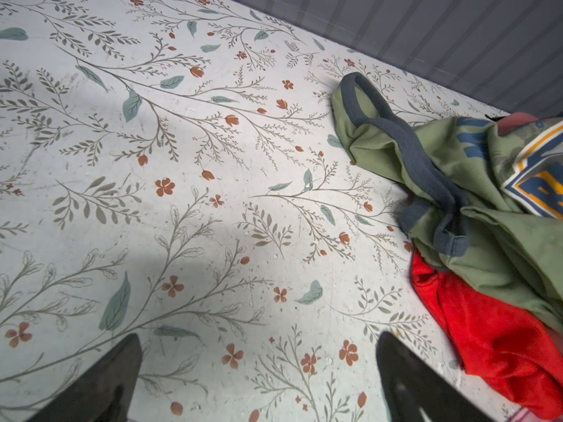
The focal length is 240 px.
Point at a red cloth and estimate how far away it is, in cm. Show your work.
Pixel: (500, 339)
Endpoints: (474, 375), (516, 307)
Span in pixels = sqrt((516 - 474)^2 + (375 - 307)^2) = 80 px
Real span ≈ 6.4 cm
Depth = focal length * real span / span in pixels = 240 * 6.4 / 80 = 19.2 cm
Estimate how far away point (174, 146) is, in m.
0.22
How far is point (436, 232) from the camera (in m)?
0.22
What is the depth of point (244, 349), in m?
0.17
